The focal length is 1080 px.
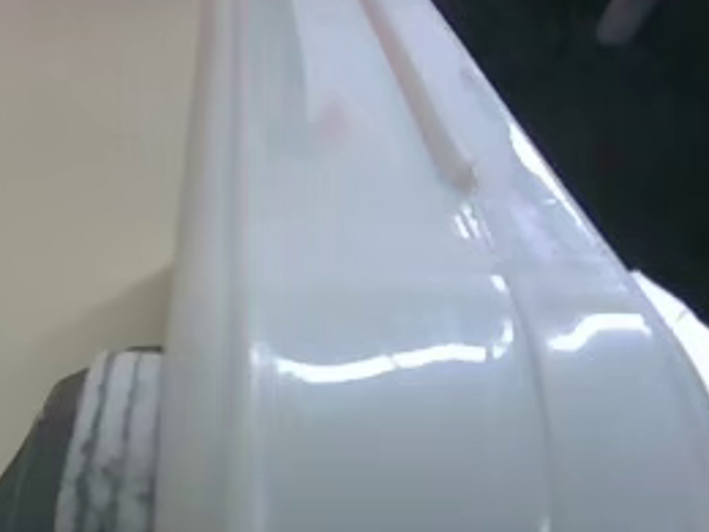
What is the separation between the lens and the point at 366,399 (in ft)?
0.202

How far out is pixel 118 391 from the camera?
70 millimetres

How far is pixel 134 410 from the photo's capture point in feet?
0.224

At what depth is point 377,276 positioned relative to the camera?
2.71 inches

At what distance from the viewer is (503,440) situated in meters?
0.062

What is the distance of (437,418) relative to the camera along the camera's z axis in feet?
0.202

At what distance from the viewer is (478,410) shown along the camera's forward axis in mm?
62
